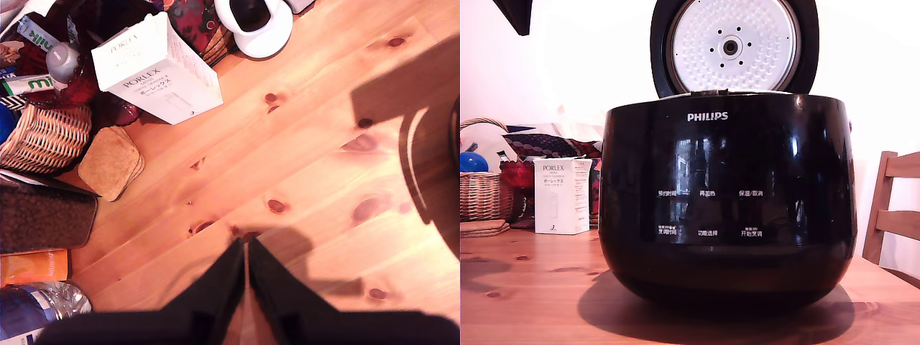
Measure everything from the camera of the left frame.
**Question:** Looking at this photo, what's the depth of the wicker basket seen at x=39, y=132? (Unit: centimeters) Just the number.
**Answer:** 46.0

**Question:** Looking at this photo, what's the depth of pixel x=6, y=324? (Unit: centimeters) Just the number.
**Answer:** 38.2

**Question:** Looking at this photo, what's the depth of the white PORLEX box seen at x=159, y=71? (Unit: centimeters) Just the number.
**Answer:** 36.2

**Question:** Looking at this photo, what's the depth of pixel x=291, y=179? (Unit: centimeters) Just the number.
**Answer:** 42.6

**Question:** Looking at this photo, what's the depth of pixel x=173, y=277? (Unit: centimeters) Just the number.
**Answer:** 47.0

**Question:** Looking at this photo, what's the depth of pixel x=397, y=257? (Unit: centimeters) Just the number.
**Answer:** 36.5

